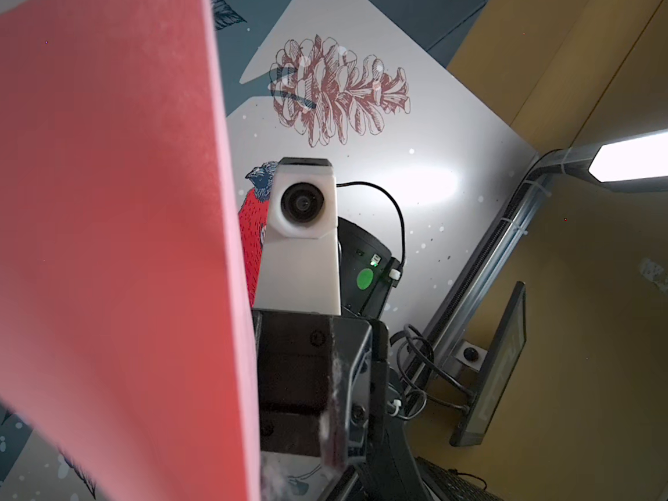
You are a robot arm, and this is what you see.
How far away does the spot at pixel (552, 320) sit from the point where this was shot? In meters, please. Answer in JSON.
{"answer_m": 0.896}
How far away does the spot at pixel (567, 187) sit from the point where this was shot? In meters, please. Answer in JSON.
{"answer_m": 0.881}
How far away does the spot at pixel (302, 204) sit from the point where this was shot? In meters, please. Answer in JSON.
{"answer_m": 0.207}
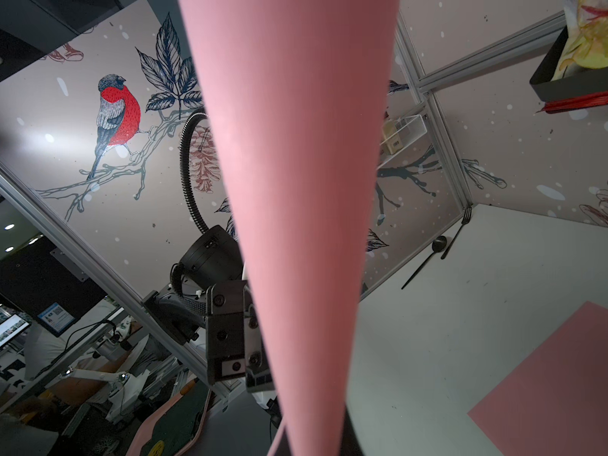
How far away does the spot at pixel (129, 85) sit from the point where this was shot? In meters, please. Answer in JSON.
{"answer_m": 0.641}
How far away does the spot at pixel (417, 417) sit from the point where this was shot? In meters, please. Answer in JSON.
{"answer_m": 0.476}
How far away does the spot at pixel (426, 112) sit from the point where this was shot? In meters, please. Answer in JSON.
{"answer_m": 0.790}
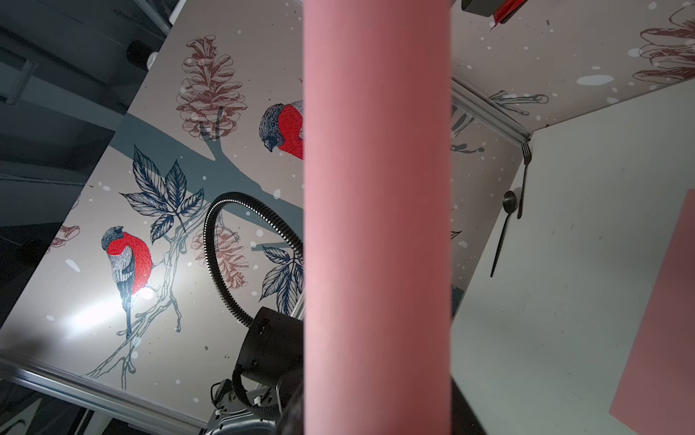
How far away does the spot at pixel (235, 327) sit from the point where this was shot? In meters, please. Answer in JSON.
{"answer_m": 0.792}
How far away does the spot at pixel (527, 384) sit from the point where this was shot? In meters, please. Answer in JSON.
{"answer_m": 0.479}
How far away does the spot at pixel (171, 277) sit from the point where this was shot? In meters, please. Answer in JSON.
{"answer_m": 0.773}
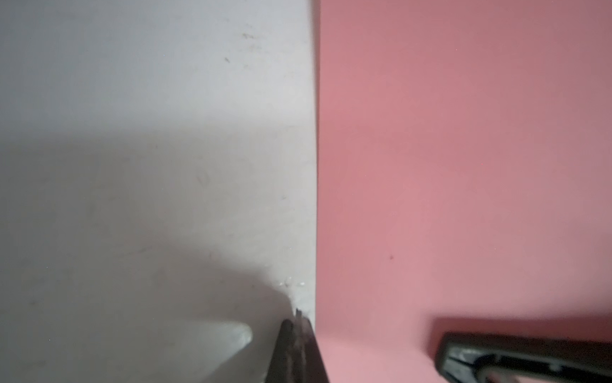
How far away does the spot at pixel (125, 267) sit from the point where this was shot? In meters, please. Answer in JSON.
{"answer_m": 0.070}
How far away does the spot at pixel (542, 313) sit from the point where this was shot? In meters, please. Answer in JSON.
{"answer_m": 0.094}
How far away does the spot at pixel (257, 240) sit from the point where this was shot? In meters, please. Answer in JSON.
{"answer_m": 0.091}
